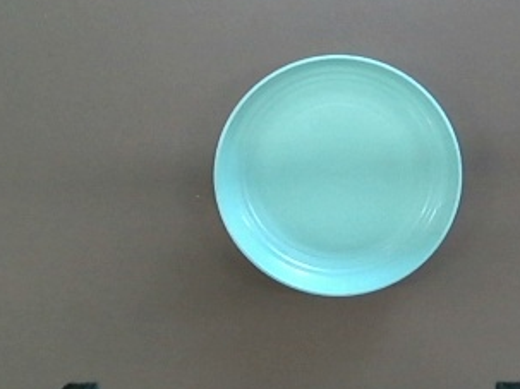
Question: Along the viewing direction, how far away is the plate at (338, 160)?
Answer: 54.7 cm.

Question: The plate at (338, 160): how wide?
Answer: 19.5 cm.

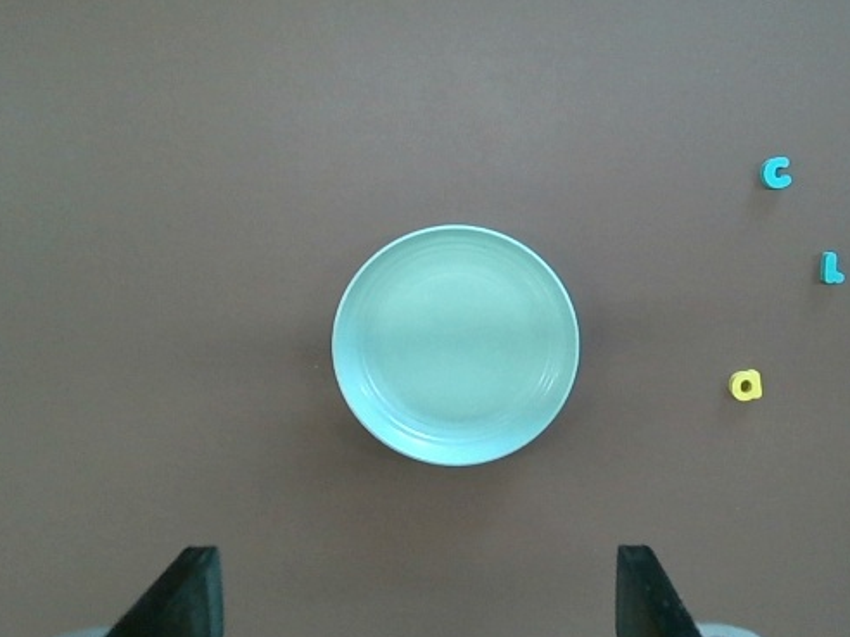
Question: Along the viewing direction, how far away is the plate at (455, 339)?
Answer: 55.5 cm.

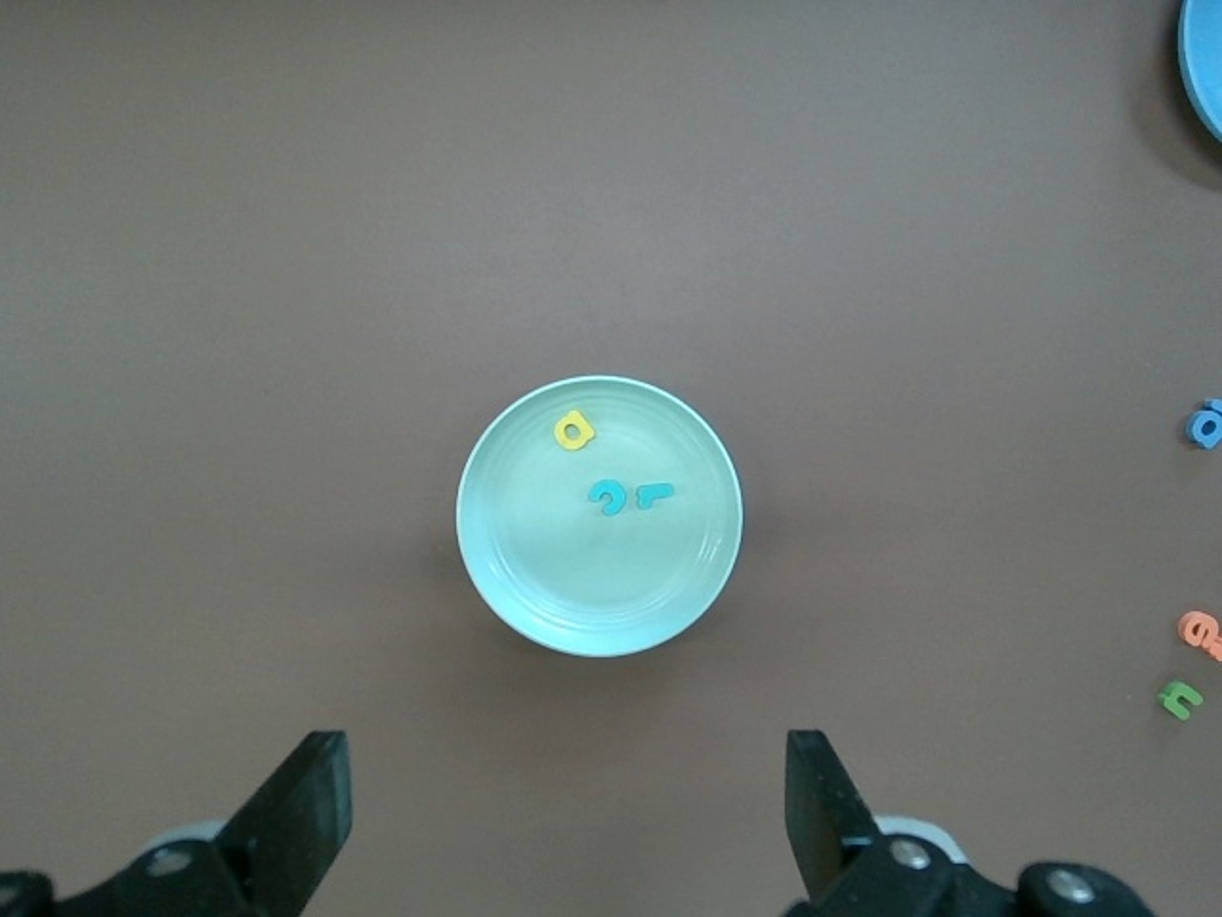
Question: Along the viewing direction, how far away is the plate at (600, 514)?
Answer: 53.1 cm.

